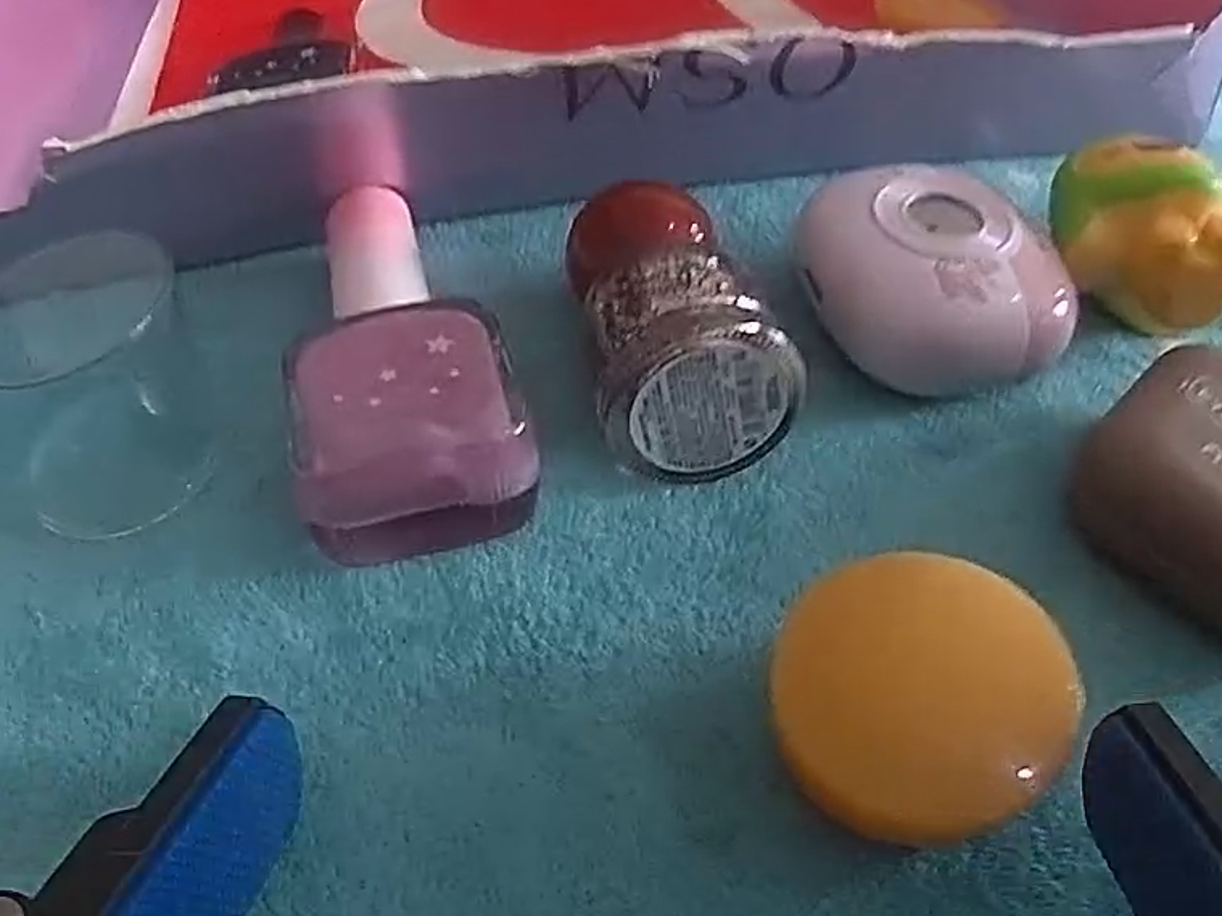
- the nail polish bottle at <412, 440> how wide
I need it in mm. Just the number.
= 32
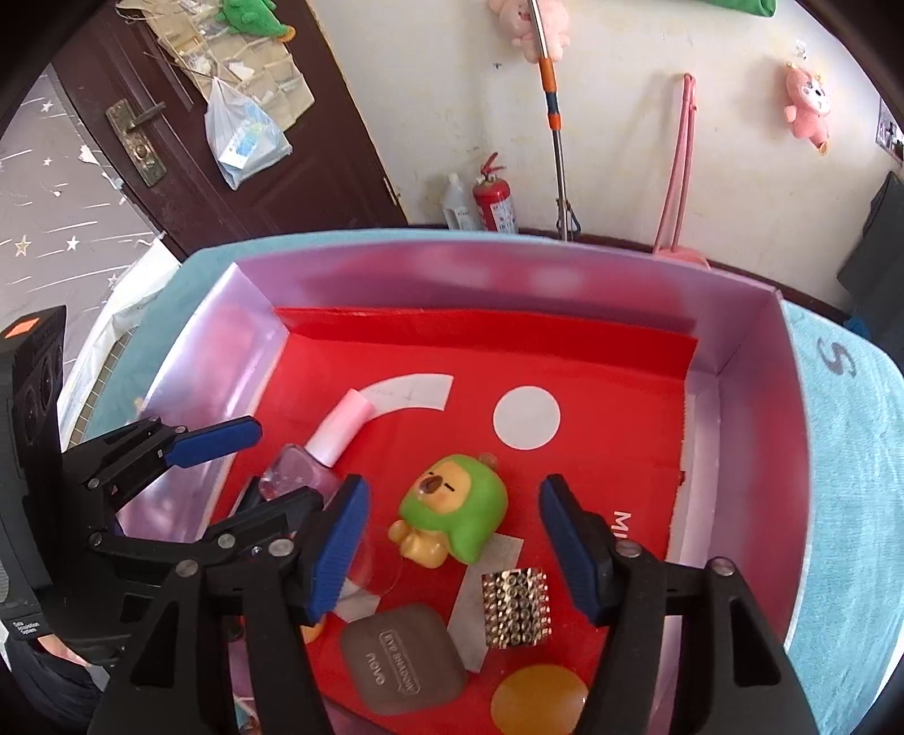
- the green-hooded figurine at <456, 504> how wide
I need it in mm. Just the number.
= 35
